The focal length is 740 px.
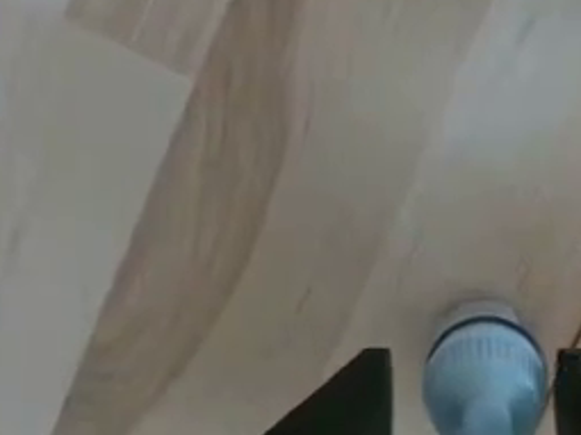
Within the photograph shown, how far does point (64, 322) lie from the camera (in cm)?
14.8

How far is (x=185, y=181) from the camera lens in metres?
0.142

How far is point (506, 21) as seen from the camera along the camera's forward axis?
128 millimetres

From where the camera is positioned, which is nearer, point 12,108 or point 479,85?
point 479,85

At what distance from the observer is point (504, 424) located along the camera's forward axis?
0.315ft

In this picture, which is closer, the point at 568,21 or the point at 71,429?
the point at 568,21

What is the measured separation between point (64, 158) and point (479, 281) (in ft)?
0.264

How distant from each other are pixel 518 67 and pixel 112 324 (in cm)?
8.9

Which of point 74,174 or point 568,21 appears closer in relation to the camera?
point 568,21

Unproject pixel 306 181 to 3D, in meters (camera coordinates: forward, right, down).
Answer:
(0.137, 0.004, -0.007)

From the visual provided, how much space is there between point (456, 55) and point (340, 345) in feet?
0.185

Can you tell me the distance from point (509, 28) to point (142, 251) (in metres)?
0.078

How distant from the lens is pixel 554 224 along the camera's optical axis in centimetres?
12.6

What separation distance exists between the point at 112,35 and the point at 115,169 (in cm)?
2.5

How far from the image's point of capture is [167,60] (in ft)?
0.469

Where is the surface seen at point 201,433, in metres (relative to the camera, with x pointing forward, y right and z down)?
(0.142, -0.016, 0.041)

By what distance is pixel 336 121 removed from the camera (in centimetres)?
13.6

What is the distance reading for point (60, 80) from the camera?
0.148 metres

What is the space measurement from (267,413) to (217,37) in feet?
0.229

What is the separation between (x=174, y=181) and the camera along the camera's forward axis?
14.3 cm

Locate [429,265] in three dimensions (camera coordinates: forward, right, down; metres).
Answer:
(0.132, 0.025, 0.009)
